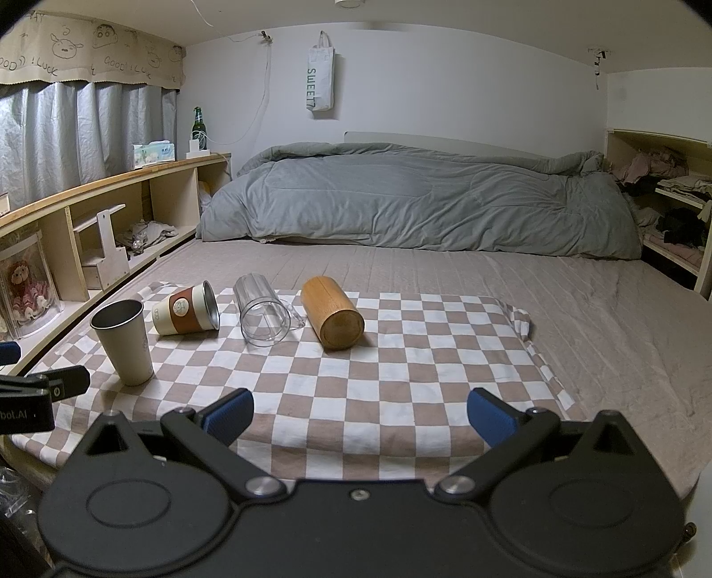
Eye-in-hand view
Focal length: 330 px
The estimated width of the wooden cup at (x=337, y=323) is 6.8 cm.
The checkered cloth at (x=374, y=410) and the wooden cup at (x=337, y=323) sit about 14.3 cm from each other.
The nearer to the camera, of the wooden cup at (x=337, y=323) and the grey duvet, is the wooden cup.
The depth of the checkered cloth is 38.2 cm.
